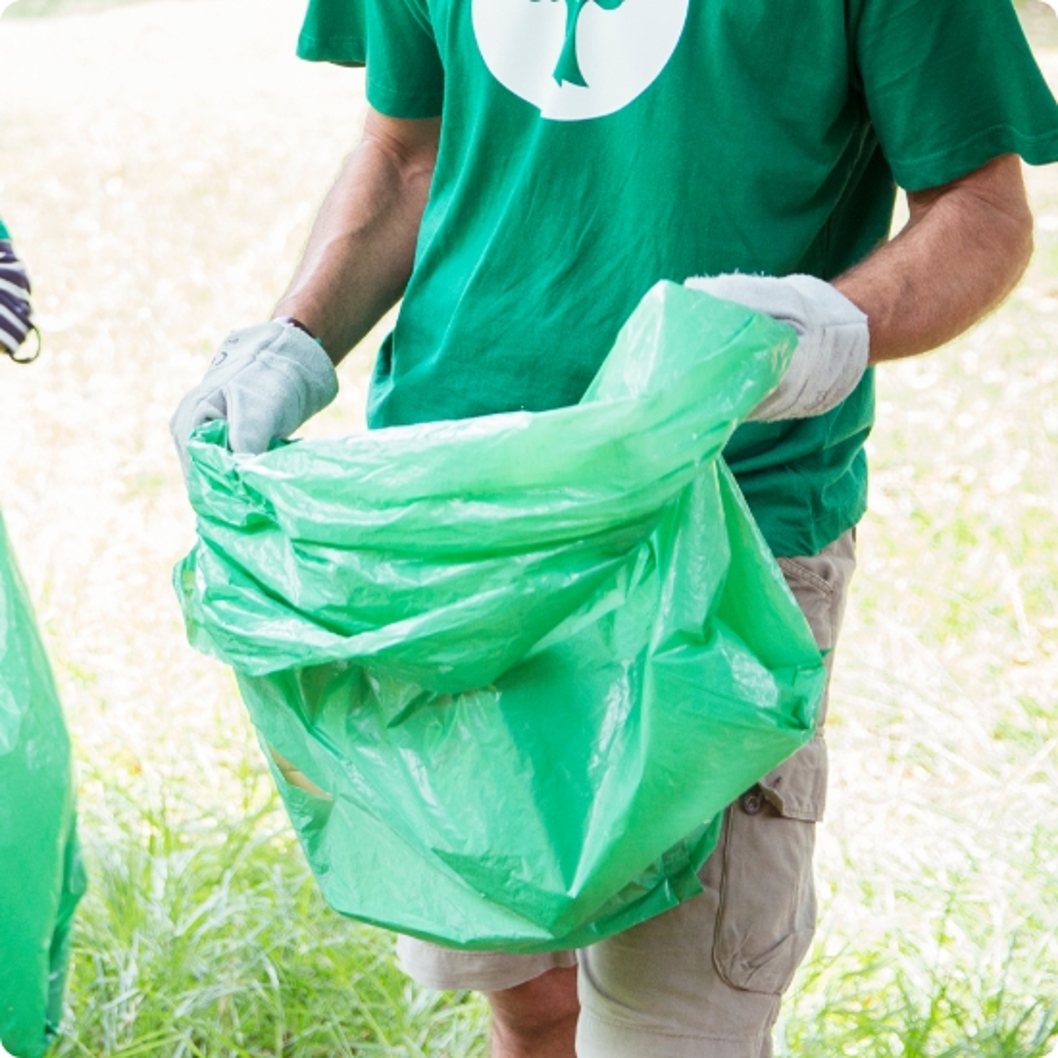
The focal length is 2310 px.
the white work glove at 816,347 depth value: 6.1 feet
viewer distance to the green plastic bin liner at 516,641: 6.2 feet
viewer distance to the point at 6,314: 7.2 feet
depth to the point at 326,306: 7.7 feet
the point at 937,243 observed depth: 6.6 feet
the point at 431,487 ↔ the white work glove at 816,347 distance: 1.1 feet
